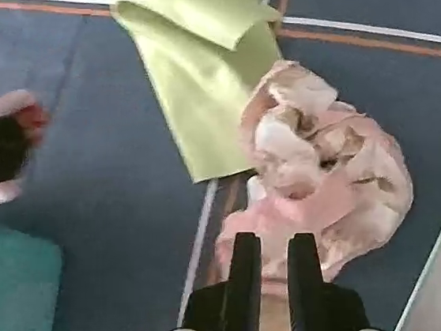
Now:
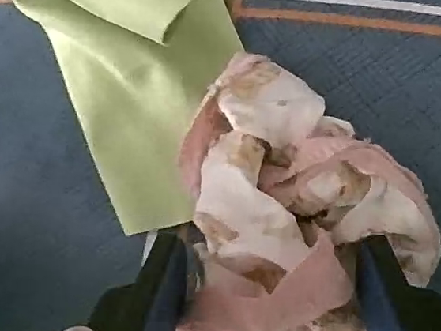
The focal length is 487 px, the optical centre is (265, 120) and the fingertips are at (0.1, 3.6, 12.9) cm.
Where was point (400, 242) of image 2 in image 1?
[382, 186]
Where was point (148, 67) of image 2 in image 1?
[216, 66]
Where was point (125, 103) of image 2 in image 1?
[197, 91]
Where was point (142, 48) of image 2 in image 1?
[212, 53]
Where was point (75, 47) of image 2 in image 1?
[159, 50]
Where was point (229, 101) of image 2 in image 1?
[276, 86]
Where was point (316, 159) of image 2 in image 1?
[331, 122]
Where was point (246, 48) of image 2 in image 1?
[284, 56]
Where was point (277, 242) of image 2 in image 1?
[310, 166]
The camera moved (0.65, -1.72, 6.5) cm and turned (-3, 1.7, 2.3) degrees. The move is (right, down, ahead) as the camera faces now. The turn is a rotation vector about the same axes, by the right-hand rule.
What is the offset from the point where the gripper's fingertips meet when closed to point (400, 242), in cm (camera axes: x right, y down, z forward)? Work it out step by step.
Match in image 1: (382, 186)
Lens distortion: noticeable, but triangulation still works here
Without the rotation = (382, 186) rotated by (3, -1.7, -2.3) degrees = (368, 155)
Disparity in y = 155 - 242 = -87 px
Pixels from centre = 155 - 120 = 35 px
Depth = (focal length * move down - pixels from centre * move ahead) / disparity = (487 * (-1.72) - 35 * 6.5) / (-87) = (-837.64 - 227.5) / (-87) = -1065.14 / (-87) = 12.2 cm
Right of the camera ≈ 3.6 cm
Down from the camera ≈ 3.3 cm
Offset = (right, down, depth) - fingertips = (3.6, 3.3, 12.2) - (0.1, 3.6, 12.9) = (3.5, -0.3, -0.7) cm
Between the fingers? maybe
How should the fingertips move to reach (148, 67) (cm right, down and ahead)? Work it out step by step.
Match in image 1: (216, 66)
Lens distortion: small
Without the rotation = (216, 66) rotated by (3, -1.7, -2.3) degrees = (198, 42)
Disparity in x = 198 - 148 = 50 px
Pixels from centre = 198 - 265 = -67 px
Depth = (focal length * move right - pixels from centre * move ahead) / disparity = (487 * 0.65 - (-67) * 6.5) / 50 = (316.55 - (-435.5)) / 50 = 752.05 / 50 = 15.0 cm
Right of the camera = (x - centre x) * depth / focal length = (148 - 265) * 15.0 / 487 = -3.6 cm
Down from the camera = (y - centre y) * depth / focal length = (67 - 120) * 15.0 / 487 = -1.6 cm
Offset = (right, down, depth) - fingertips = (-3.6, -1.6, 15.0) - (0.1, 3.6, 12.9) = (-3.7, -5.2, 2.1) cm
Between the fingers? no
